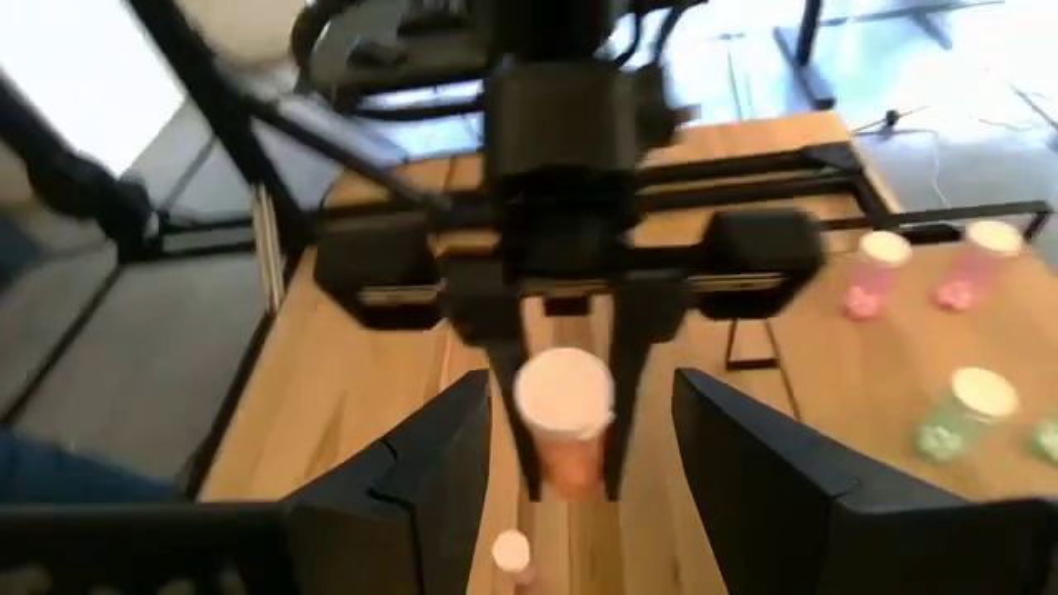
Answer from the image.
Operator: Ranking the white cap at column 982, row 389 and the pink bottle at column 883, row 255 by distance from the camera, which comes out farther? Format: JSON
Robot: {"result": "pink bottle"}
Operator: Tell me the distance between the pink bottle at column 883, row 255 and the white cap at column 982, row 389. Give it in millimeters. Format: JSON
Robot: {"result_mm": 100}
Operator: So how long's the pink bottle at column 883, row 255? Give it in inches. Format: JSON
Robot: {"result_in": 2.4}
